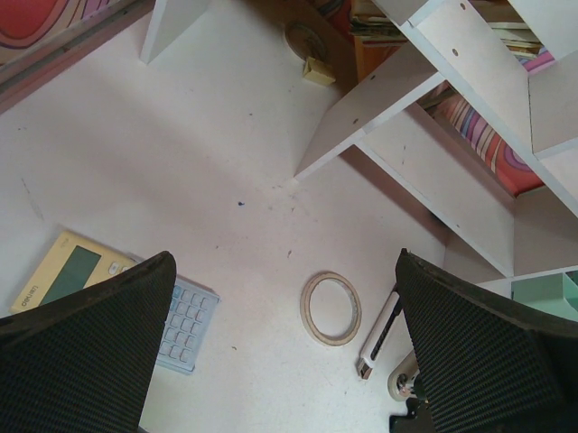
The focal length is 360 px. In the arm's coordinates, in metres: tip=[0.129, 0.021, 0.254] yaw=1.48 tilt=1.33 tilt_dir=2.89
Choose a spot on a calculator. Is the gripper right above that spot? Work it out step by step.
Calculator: pixel (193, 304)
Where the gripper would land: (149, 321)
Error right in the image ≈ 0.037 m
Error up in the image ≈ 0.017 m
Image right, in the arm's axes = (cos(yaw), sin(yaw)) = (cos(1.48), sin(1.48)) = (0.091, 0.996)
Image up, in the arm's axes = (-sin(yaw), cos(yaw)) = (-0.996, 0.091)
Move = error right × image right + error up × image up = 0.037 × (0.091, 0.996) + 0.017 × (-0.996, 0.091) = (-0.014, 0.038) m
Goal = tip + move = (0.129, 0.021) + (-0.014, 0.038) = (0.115, 0.059) m
Distance to move = √((-0.014)² + 0.038²) = 0.040 m
Lined up (within 0.02 m)? 0.040 ≥ 0.02, so no
